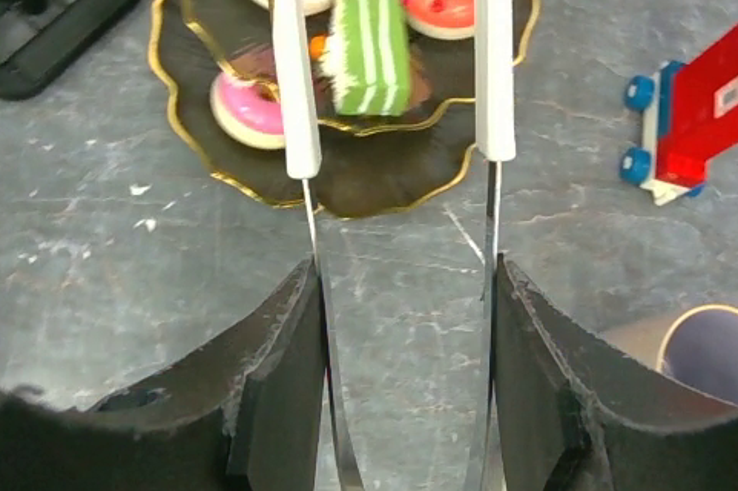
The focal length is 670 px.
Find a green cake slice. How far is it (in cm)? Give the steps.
Position in the image: (365, 54)
Endpoints: (324, 52), (408, 52)
Apparent span = 408 - 324 = 84 px
Actual span ≈ 4.3 cm
Depth = focal length * actual span / apparent span = 670 * 4.3 / 84 = 34.3 cm
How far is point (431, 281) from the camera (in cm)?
46.5
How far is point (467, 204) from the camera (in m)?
0.489
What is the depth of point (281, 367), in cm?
9.0
